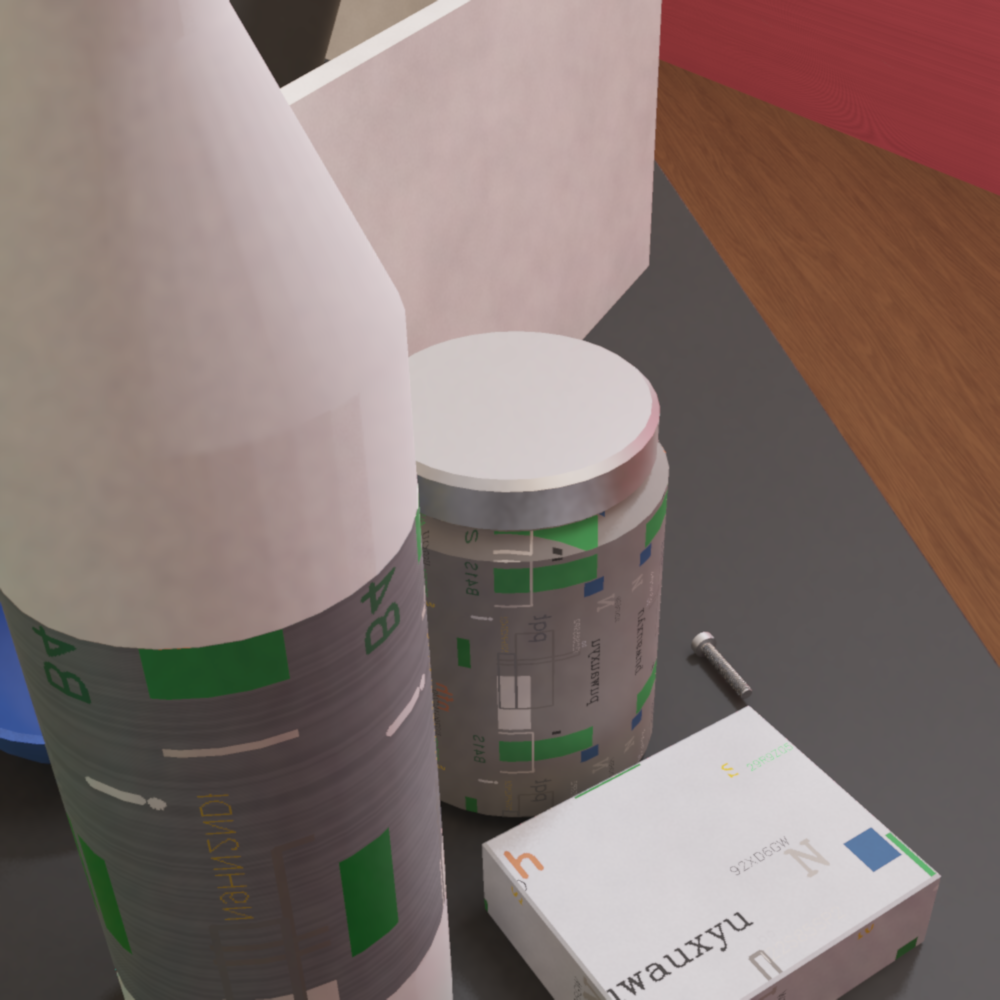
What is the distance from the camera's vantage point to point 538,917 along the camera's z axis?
1.048 ft

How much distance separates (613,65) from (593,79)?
20 millimetres

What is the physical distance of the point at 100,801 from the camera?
0.241 metres

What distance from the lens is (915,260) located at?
2.693m

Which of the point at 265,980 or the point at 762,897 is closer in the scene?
the point at 265,980

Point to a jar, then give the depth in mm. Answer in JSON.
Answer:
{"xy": [537, 564], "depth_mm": 317}

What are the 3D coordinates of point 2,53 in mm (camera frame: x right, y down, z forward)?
(-68, -61, 186)

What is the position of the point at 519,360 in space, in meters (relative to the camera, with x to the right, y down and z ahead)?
(0.005, -0.036, 0.352)

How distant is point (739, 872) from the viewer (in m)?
0.326

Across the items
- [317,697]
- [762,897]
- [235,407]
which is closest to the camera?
[235,407]

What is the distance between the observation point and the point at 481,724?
1.146 ft

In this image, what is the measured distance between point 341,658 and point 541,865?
0.411 feet

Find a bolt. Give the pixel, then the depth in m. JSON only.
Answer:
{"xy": [708, 650], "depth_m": 0.422}

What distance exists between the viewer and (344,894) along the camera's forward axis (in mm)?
259

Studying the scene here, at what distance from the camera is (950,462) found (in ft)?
6.960

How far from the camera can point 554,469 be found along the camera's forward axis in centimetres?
31.2

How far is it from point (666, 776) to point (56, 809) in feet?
0.565

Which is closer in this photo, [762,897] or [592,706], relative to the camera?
[762,897]

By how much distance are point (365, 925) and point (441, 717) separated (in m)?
0.091
